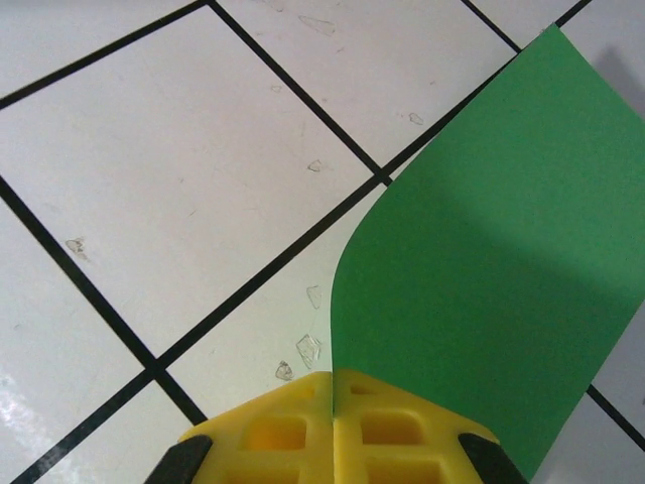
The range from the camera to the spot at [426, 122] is 16.1cm.
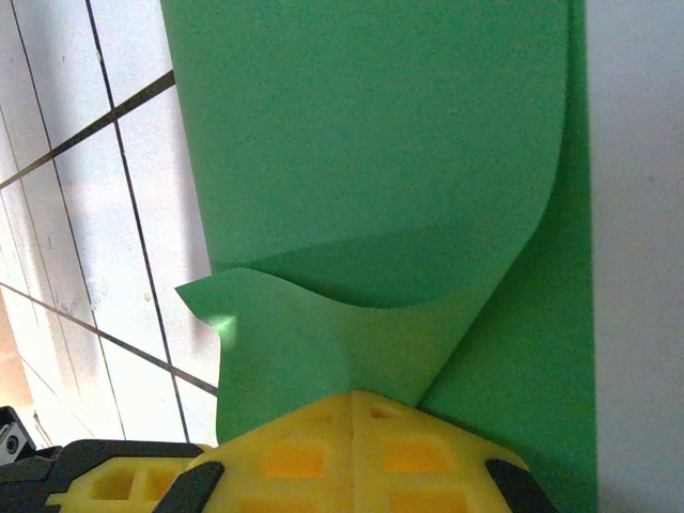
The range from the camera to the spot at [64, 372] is 34.8cm.
